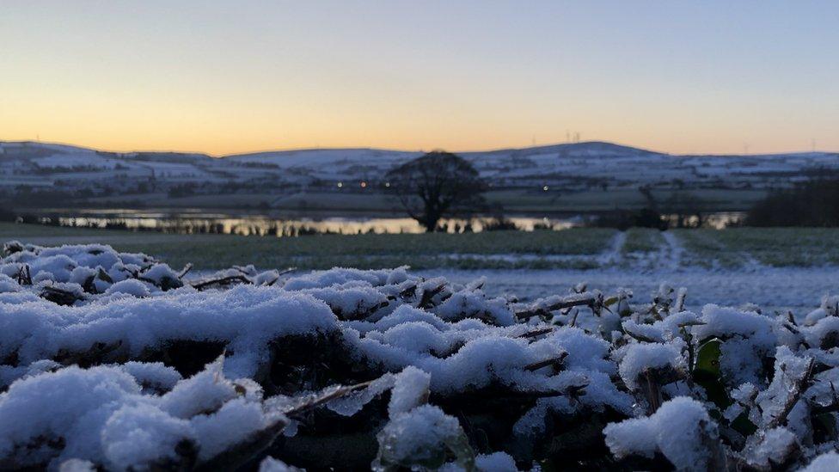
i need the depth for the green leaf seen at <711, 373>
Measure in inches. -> 17.6 inches.
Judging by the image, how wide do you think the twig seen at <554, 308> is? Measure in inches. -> 0.2 inches.
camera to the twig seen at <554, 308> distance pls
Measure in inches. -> 24.0 inches.
